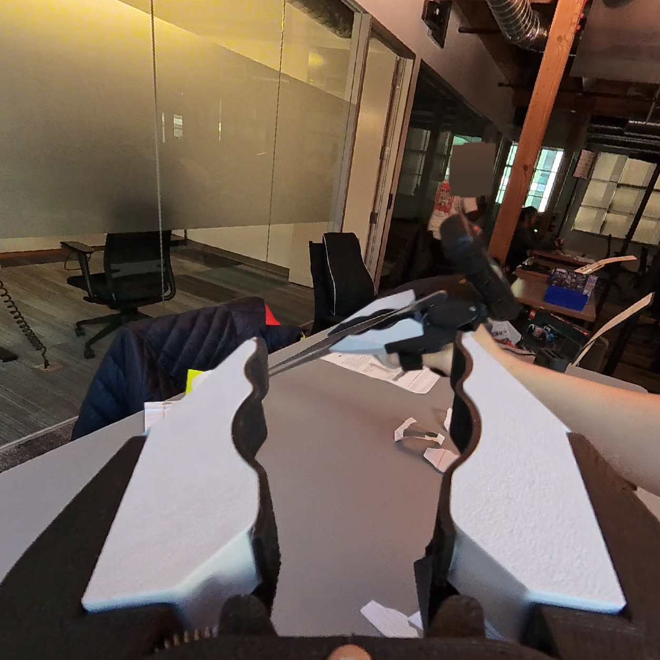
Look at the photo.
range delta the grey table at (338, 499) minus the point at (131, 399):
-49 cm.
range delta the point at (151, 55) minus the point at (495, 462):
208 cm.
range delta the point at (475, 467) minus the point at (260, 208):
-299 cm.
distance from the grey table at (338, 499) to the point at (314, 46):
332 cm.
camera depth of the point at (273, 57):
280 cm.
